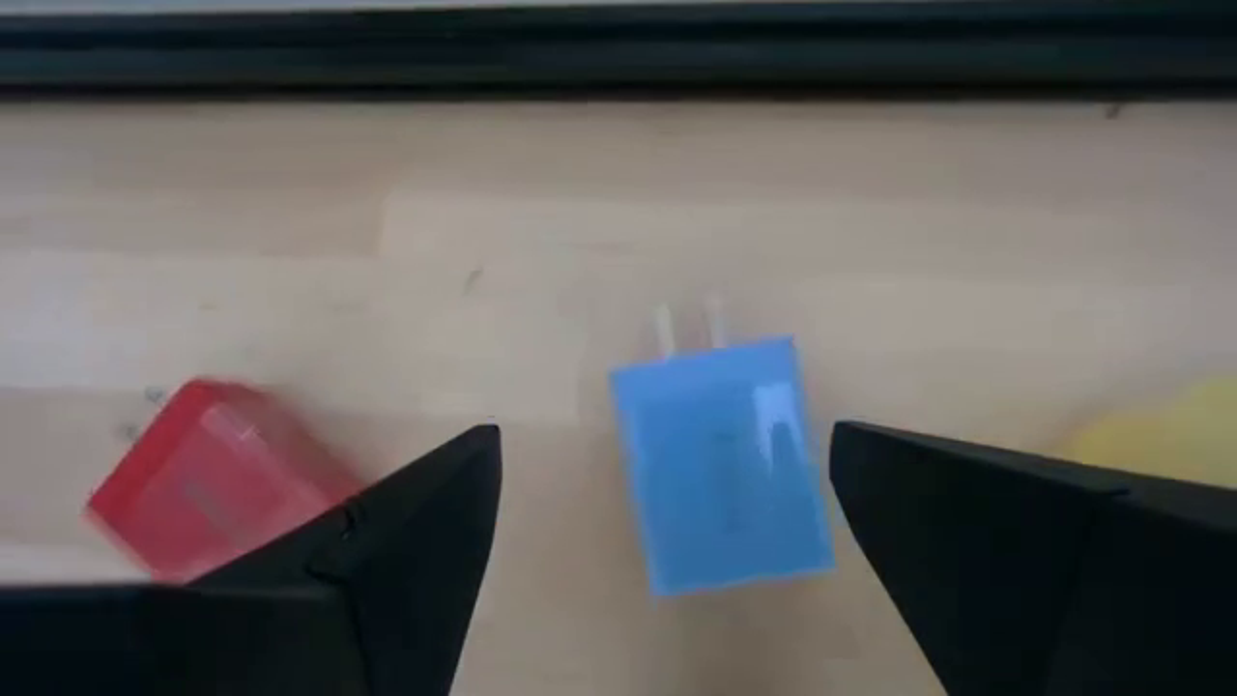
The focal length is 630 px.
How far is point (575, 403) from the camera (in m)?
0.182
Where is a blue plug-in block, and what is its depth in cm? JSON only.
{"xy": [710, 408], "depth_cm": 14.9}
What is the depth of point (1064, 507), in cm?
6.5
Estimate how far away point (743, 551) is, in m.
0.145
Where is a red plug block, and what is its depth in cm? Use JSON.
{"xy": [225, 476], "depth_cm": 16.2}
